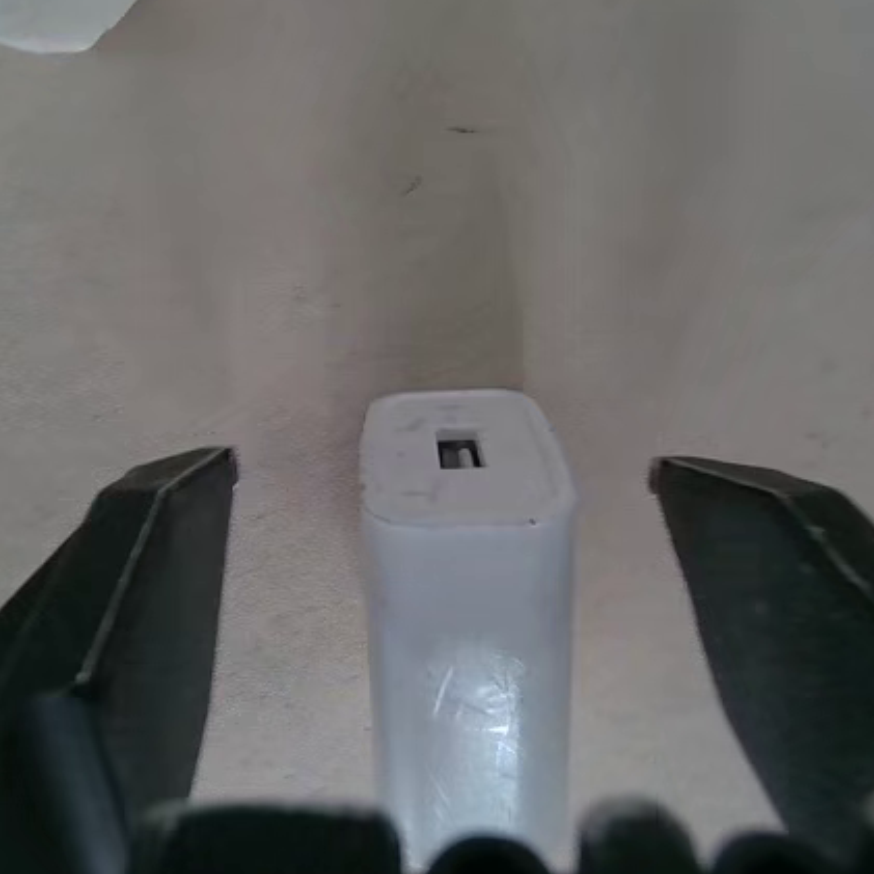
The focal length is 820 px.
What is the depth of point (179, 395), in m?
0.12
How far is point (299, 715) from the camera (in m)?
0.13
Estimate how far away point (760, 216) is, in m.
0.11
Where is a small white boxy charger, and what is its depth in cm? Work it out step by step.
Position in the image: (466, 476)
Edges: (370, 632), (570, 624)
Apparent size = sqrt((570 - 370)**2 + (632 - 624)**2) = 200 px
True size ~ 2.3 cm
Distance = focal length * true size / apparent size = 820 * 2.3 / 200 = 9.4 cm
